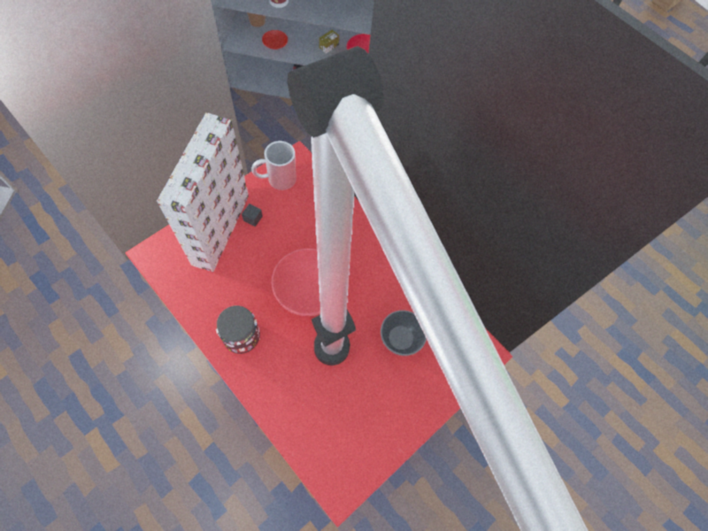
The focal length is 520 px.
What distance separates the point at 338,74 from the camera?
17.21 inches

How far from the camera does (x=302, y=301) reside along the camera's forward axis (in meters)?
1.186

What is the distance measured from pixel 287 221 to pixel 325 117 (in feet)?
2.769

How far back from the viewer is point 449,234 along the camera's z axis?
154.9 cm

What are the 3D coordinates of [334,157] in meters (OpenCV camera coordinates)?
(-0.020, -0.106, 0.513)

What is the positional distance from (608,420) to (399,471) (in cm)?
72.9

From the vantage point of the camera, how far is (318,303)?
118.5 cm

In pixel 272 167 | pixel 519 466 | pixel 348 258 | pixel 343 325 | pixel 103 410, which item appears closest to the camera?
pixel 519 466

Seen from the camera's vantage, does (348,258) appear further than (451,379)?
Yes

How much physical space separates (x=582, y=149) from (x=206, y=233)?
764 millimetres

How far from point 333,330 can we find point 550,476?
59.3 centimetres

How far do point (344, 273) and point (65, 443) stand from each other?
1.339m

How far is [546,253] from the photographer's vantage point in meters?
1.245

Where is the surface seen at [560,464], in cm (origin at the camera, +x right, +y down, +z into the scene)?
(66.6, 64.1, 167.2)

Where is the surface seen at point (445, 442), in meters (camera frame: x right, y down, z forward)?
(0.296, 0.574, 1.677)

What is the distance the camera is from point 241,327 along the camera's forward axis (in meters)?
1.055

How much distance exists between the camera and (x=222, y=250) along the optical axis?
1.225 metres

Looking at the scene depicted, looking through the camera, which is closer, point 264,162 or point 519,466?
point 519,466

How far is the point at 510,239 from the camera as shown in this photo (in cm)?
132.5

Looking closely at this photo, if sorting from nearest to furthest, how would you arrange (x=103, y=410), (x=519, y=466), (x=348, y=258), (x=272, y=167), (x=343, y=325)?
(x=519, y=466), (x=348, y=258), (x=343, y=325), (x=272, y=167), (x=103, y=410)

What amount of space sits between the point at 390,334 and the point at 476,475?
2.498 feet

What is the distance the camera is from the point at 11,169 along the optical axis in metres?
2.000

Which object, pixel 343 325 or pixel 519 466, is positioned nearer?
pixel 519 466
